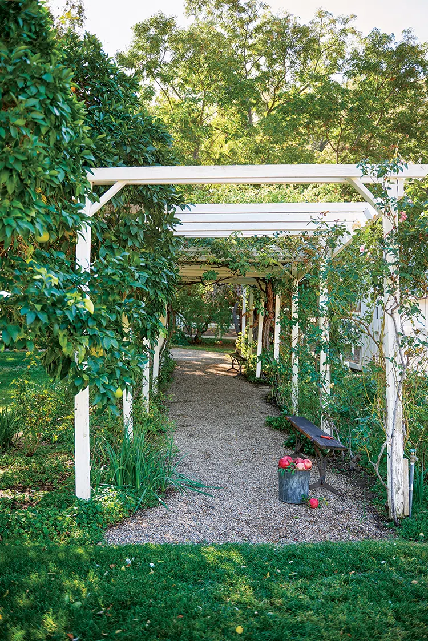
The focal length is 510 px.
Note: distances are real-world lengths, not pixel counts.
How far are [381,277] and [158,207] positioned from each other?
2.11m

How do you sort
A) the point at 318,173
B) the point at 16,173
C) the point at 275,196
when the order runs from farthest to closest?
the point at 275,196 → the point at 318,173 → the point at 16,173

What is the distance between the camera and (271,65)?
1534 cm

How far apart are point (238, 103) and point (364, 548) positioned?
45.4 feet

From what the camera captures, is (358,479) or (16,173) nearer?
(16,173)

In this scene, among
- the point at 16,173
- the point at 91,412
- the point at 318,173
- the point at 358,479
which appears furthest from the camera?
the point at 91,412

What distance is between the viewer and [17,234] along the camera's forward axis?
2.92m

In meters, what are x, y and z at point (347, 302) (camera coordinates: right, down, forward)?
(1.28, -0.18, 4.91)

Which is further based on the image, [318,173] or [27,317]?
[318,173]

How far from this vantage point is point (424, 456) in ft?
15.7

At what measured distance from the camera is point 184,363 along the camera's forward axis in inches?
561

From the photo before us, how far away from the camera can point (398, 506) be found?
3.98 meters

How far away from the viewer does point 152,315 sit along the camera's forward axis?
4.50 metres

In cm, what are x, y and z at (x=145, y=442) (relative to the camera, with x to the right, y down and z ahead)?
(-67, 119, 500)

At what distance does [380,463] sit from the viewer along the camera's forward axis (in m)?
5.23

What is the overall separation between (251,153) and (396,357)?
11.7m

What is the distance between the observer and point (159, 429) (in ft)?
20.8

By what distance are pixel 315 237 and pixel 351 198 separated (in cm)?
1005

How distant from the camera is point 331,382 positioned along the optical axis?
19.2 feet

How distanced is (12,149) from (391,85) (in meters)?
15.3

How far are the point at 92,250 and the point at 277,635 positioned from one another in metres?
3.54

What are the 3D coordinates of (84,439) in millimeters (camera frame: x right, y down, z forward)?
(-1005, 927, 3975)

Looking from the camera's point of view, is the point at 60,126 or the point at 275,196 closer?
the point at 60,126
